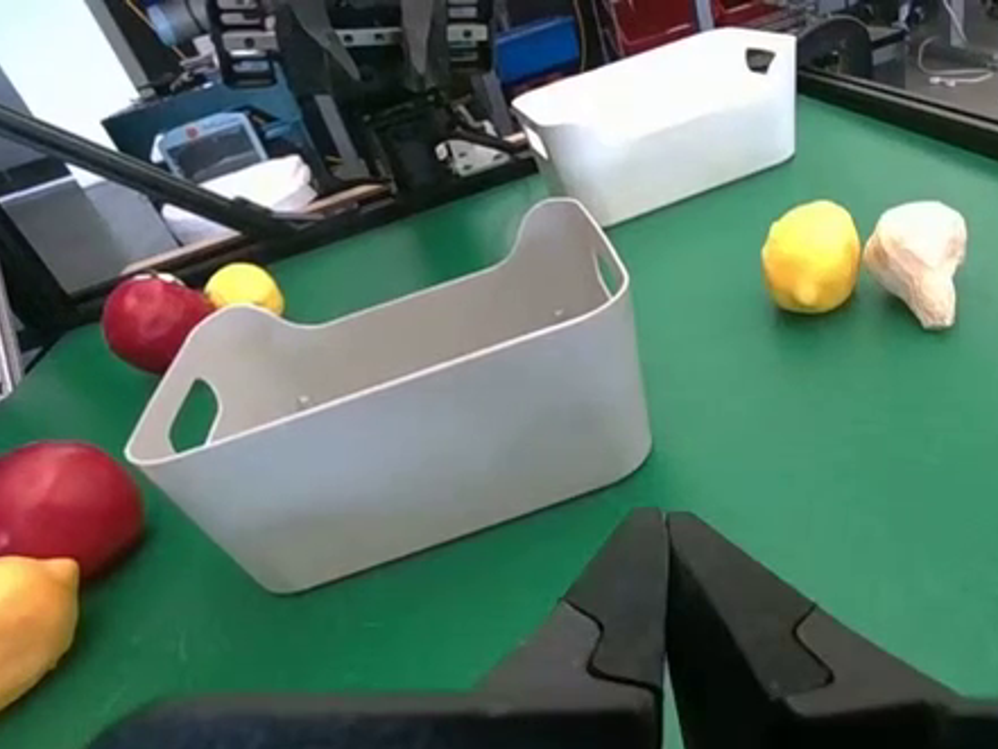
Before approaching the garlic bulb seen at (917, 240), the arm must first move 5 inches right and 0 inches up.
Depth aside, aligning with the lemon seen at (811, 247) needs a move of 4 inches right and 0 inches up.
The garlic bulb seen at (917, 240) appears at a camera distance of 13 inches.
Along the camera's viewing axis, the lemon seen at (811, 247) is 14 inches out.
